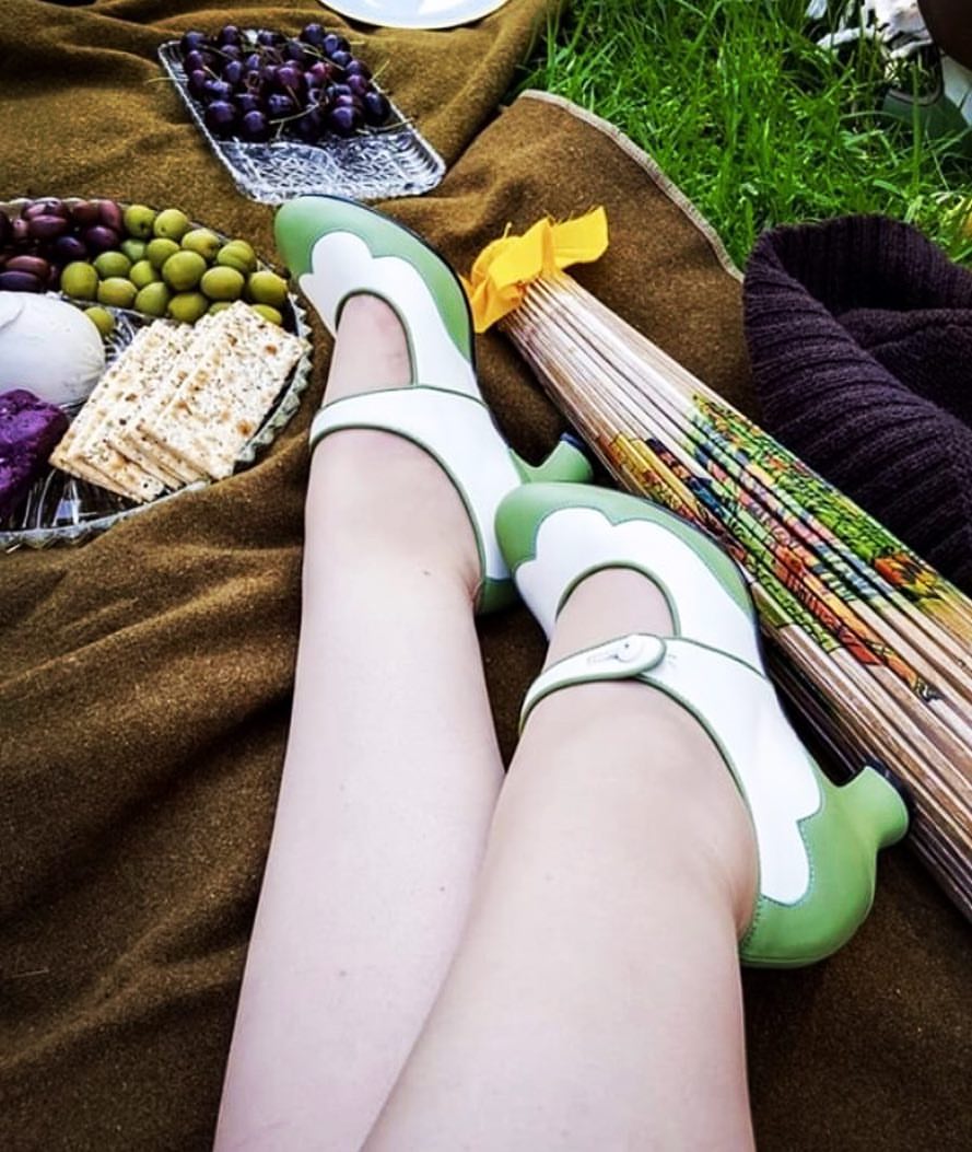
Input: Camera-to-green and white shoe located at (717,695) range? I need it in centimetres.
Output: 73.4
Input: distance from camera to the seeded cracker located at (227,392)? I need it in centimetres.
Output: 93.2
Input: the depth at point (697,625)? I need it in centimetres.
Output: 76.7
Input: How distant is the green and white shoe located at (717,695) from the seeded cracker located at (227,392)? I need it in centimetres.
Output: 32.8
